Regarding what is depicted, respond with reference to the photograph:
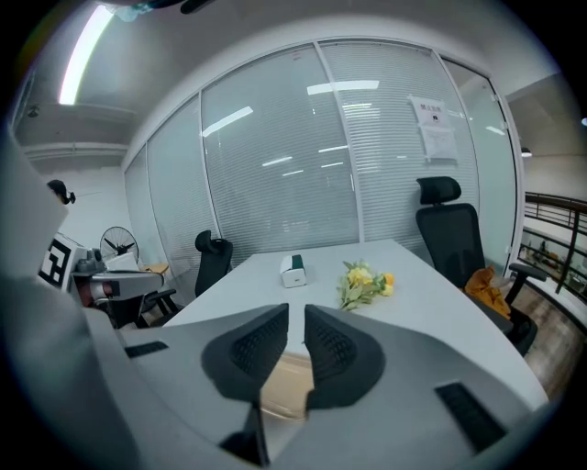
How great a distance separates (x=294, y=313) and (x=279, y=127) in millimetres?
1049

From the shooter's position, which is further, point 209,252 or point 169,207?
point 169,207

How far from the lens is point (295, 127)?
2.532 ft

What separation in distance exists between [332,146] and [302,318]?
35.81 inches

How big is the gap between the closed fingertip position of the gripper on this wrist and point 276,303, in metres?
0.39

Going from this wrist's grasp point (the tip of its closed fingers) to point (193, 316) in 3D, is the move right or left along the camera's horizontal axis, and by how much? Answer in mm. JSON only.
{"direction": "left", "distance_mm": 373}

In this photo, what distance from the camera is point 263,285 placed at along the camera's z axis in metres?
0.58

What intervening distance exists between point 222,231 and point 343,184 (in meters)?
0.99

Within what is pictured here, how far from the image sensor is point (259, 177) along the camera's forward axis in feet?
2.97

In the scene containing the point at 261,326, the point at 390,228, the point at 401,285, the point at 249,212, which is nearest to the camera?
the point at 261,326

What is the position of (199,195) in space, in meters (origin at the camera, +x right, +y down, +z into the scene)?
(-0.836, -0.346, 1.037)

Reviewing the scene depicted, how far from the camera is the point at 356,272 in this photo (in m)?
0.39

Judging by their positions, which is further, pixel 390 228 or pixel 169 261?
pixel 169 261

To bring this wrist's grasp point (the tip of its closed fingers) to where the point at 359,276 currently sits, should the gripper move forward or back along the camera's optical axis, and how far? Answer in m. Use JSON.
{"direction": "forward", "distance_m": 0.262}

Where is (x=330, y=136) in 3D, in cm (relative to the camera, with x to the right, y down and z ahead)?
(21.8, -61.8, 74.7)

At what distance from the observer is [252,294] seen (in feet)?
1.70

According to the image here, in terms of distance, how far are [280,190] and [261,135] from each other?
420mm

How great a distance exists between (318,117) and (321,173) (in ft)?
1.23

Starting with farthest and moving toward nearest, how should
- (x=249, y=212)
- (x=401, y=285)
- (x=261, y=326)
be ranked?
1. (x=249, y=212)
2. (x=401, y=285)
3. (x=261, y=326)

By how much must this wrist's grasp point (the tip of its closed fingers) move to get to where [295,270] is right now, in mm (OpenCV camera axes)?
(7, 79, 398)

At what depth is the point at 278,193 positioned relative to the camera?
0.91 metres

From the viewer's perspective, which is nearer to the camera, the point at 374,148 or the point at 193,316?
the point at 193,316

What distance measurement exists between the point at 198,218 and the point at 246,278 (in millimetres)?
849

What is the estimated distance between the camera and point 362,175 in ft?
2.53

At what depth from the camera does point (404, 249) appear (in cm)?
62.6

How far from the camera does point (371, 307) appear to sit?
337 mm

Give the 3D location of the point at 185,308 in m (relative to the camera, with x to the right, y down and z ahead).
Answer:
(-0.461, 0.310, 0.448)
